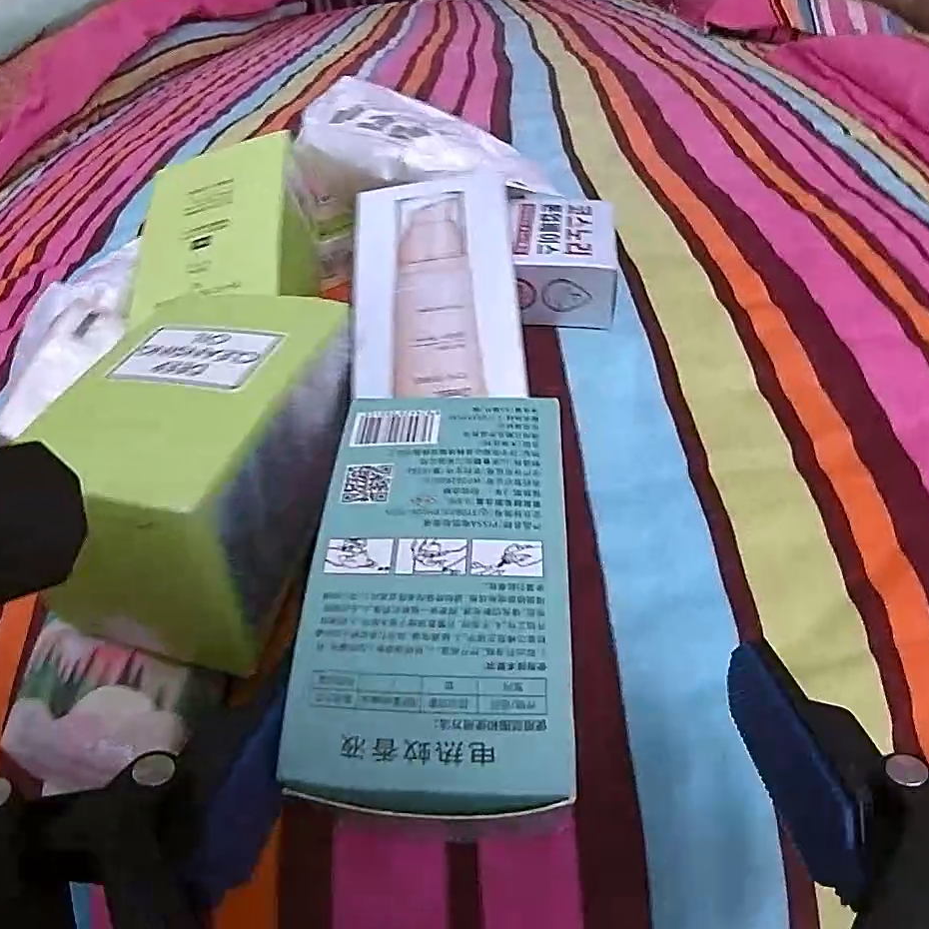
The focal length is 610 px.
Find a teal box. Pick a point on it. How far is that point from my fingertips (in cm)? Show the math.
Where the fingertips would meet: pixel (539, 651), depth: about 12.9 cm
Teal box: pixel (429, 693), depth: about 8.9 cm
Ahead = object depth - fingertip depth = 8.9 - 12.9 = -4.0 cm
Right of the fingertips: about -1.7 cm
Down from the fingertips: about -0.4 cm
Total distance = sqrt(ahead^2 + right^2 + down^2) = sqrt((-4.0)^2 + (-1.7)^2 + (-0.4)^2) = 4.4 cm
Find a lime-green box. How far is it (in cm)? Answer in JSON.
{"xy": [201, 433], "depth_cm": 10.2}
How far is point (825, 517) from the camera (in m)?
0.17
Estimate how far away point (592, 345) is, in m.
0.22
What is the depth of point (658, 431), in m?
0.19
